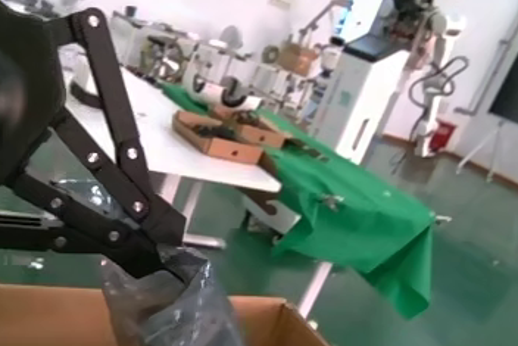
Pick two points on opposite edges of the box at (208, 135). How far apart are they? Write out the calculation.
Physical size ≈ 29.0 cm
Edge pixels: (174, 115), (255, 163)
Size in pixels = √((255 - 174)² + (163 - 115)²) = 94 px
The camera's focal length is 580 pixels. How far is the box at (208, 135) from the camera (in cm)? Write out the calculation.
Depth = focal length · physical size / size in pixels = 580 · 29.0 / 94 = 178.9 cm
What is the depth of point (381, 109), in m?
3.121
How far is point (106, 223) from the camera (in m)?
0.240
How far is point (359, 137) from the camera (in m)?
3.162
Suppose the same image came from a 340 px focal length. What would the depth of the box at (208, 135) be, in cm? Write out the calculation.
Depth = focal length · physical size / size in pixels = 340 · 29.0 / 94 = 104.9 cm
